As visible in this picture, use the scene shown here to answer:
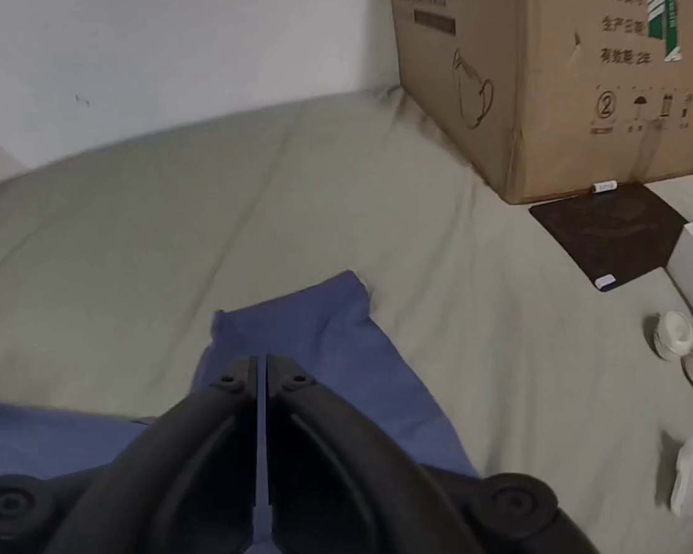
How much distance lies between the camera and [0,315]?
36.3 cm

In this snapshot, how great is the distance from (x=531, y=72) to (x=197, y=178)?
0.58m

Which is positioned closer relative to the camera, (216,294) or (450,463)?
(450,463)

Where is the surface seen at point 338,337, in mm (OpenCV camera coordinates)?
(-6, 58, 341)

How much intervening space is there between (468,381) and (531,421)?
0.223 feet

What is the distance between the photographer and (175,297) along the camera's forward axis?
390mm

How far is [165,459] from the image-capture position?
5.9 cm

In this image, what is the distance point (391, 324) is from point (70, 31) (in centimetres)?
108.2

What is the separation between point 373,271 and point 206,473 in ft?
1.13

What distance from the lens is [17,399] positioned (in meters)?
0.27

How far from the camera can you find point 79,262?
44.9 centimetres

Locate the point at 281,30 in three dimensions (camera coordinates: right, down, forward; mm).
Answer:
(-140, -628, 747)

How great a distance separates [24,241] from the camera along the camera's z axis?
0.51 metres

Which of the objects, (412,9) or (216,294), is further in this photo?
(412,9)

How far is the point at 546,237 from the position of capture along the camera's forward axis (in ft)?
1.36

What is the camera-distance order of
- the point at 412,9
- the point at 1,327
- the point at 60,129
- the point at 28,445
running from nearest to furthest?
the point at 28,445, the point at 1,327, the point at 412,9, the point at 60,129

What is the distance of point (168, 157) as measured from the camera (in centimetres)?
69.7

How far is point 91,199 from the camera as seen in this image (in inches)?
23.58

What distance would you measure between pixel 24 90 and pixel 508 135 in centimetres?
128.2

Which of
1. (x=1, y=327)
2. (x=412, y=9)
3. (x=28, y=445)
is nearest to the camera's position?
(x=28, y=445)

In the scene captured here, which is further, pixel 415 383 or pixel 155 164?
pixel 155 164

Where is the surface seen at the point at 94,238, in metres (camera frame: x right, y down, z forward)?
(-0.422, -0.052, 0.491)
